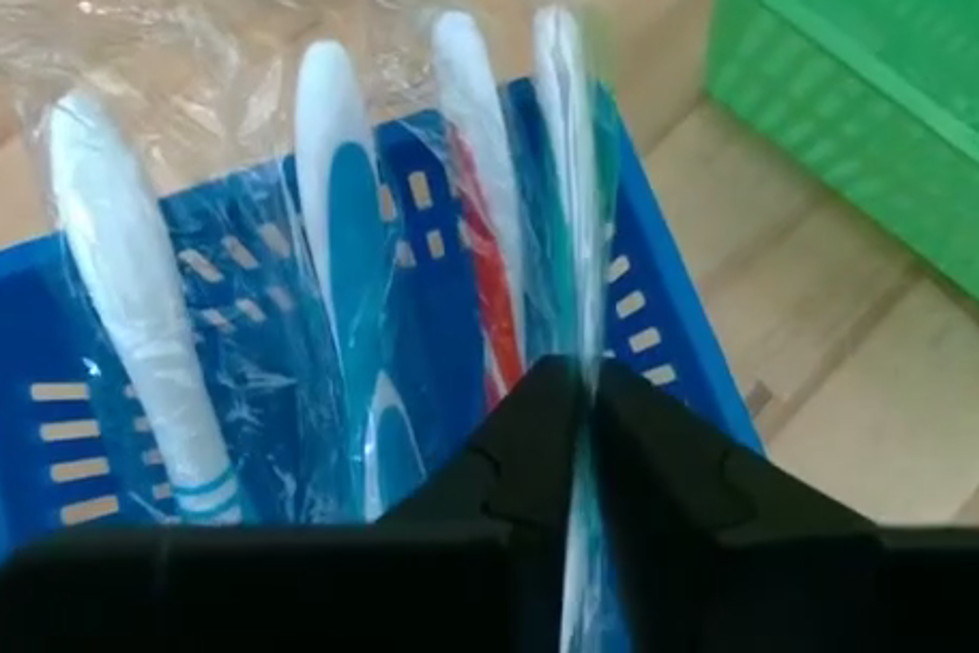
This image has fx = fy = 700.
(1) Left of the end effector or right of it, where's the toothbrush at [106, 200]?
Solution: It's left for the toothbrush at [106, 200].
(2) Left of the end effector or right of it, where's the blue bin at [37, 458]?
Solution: It's left for the blue bin at [37, 458].
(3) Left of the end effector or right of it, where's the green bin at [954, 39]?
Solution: It's right for the green bin at [954, 39].
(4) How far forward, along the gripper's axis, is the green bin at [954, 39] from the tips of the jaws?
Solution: Approximately 0.103 m.
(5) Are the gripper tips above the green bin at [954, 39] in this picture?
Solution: No.
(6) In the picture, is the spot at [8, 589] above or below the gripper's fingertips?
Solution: The spot at [8, 589] appears below the gripper's fingertips in the picture.
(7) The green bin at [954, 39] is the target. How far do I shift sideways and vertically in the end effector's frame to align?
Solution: Shift 0.109 m to the right and 0.051 m up.
